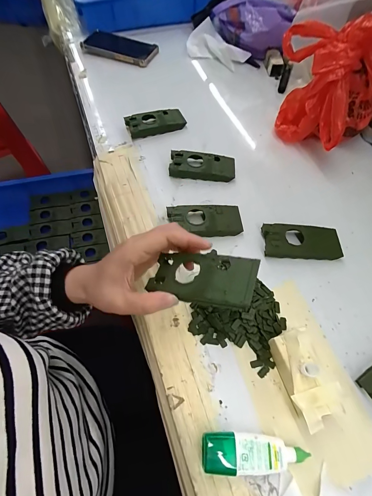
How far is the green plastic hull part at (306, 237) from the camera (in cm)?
37.2
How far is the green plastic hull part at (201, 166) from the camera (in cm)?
43.5
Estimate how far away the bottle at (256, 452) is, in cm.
25.4
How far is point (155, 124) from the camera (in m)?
0.477
